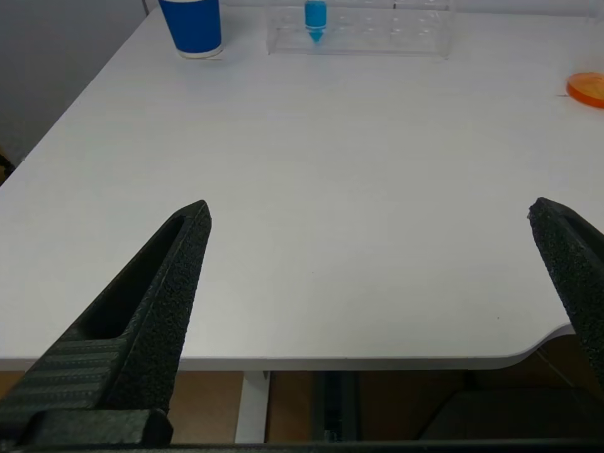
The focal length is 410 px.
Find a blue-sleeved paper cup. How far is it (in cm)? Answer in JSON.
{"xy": [194, 21], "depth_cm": 47.6}
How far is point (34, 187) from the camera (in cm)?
34.5
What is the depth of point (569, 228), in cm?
10.2
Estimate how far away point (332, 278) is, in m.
0.288
